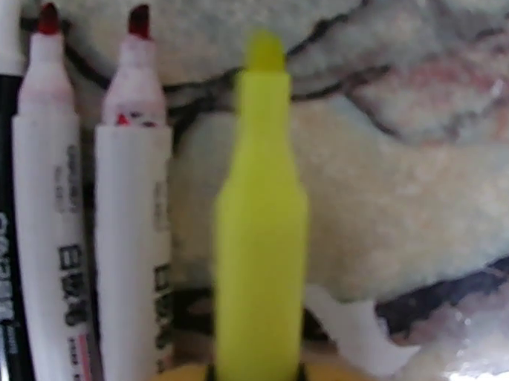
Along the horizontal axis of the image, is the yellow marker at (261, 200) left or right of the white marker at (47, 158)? Right
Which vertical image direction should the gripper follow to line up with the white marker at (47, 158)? Up
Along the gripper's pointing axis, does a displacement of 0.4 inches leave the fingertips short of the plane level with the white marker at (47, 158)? Yes
